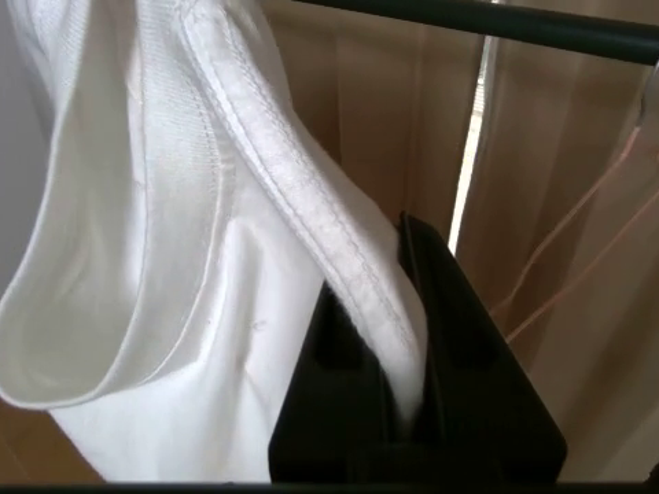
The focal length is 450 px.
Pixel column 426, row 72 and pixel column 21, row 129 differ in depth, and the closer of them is pixel column 426, row 72.
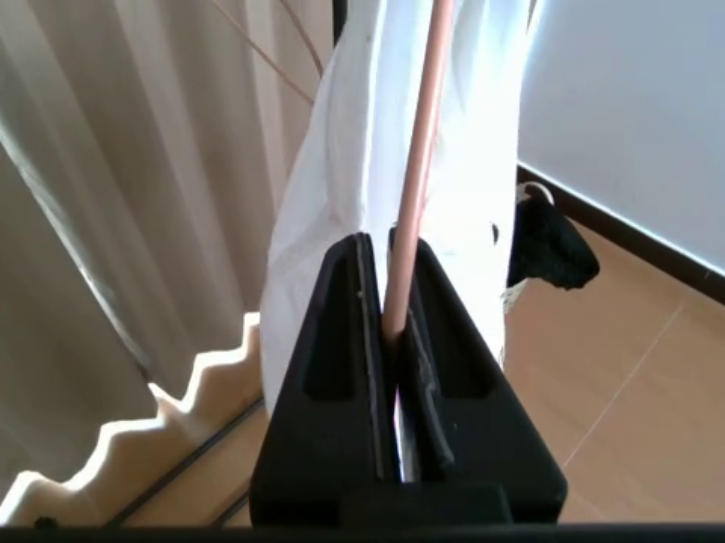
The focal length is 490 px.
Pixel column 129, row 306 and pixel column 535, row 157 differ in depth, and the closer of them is pixel column 129, row 306.
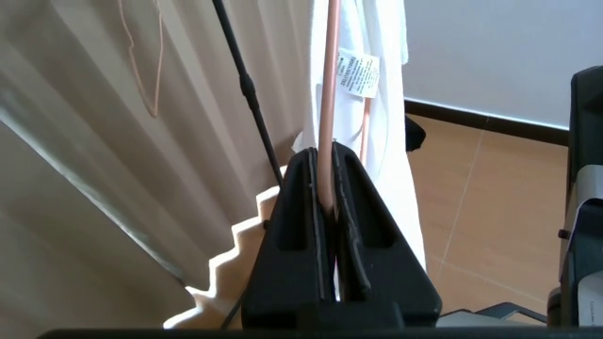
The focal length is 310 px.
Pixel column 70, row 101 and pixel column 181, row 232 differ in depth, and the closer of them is pixel column 70, row 101.
